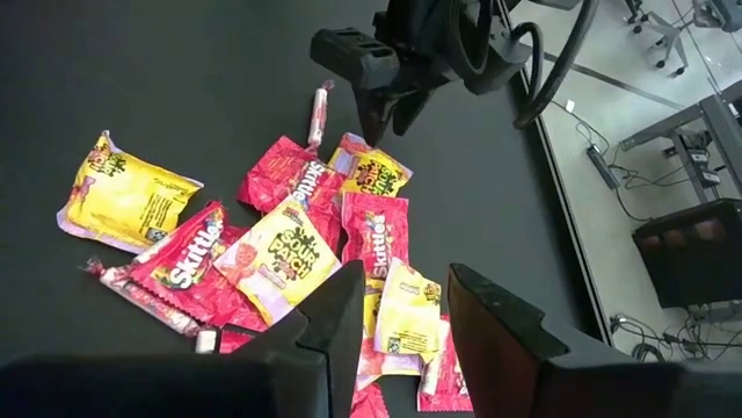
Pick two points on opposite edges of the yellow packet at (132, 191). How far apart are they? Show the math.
Actual size ≈ 6.2 cm
Edge pixels: (104, 242), (148, 164)
Size in pixels = sqrt((148 - 104)^2 + (242 - 164)^2) = 90 px
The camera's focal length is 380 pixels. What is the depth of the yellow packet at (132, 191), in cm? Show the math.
Depth = focal length * actual size / size in pixels = 380 * 6.2 / 90 = 26.2 cm
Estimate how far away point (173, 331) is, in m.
0.258
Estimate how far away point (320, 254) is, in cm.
31.0
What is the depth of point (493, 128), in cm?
50.8
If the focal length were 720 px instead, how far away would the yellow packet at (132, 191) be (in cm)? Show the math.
Depth = focal length * actual size / size in pixels = 720 * 6.2 / 90 = 49.6 cm
